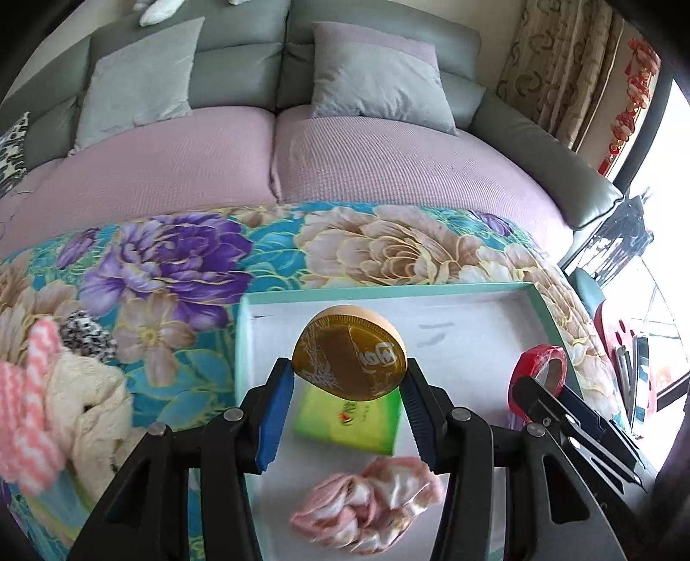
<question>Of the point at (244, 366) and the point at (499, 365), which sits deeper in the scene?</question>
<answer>The point at (499, 365).</answer>
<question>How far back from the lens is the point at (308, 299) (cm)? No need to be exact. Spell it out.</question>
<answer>Twenty centimetres.</answer>
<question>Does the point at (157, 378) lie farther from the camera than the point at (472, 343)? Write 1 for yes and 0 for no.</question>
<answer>0</answer>
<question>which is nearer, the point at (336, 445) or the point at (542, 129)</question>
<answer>The point at (336, 445).</answer>
